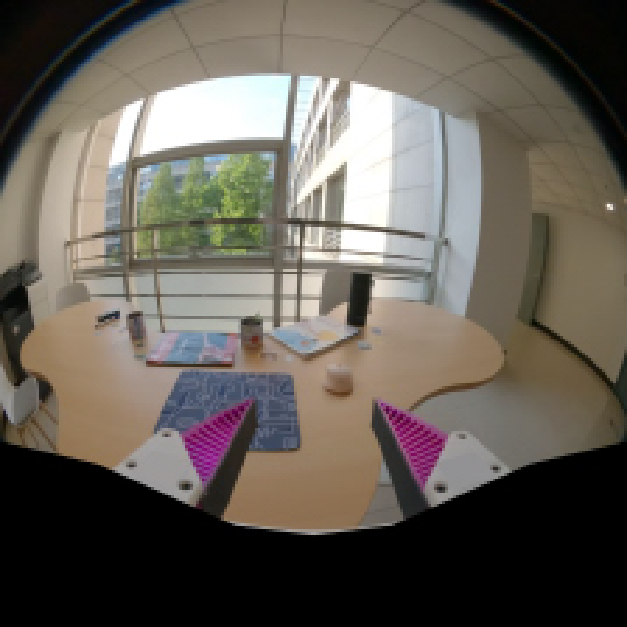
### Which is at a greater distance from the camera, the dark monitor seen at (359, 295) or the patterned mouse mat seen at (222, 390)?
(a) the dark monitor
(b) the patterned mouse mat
a

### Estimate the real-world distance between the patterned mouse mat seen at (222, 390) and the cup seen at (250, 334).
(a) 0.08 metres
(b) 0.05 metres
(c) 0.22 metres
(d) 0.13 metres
c

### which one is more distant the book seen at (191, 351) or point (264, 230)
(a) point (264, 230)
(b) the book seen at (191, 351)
a

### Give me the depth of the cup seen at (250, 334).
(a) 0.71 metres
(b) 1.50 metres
a

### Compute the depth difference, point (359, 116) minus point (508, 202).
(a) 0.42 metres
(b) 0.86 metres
b

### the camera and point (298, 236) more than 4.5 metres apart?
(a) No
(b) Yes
a

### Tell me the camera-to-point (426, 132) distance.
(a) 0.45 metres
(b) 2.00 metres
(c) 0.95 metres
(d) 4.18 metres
b

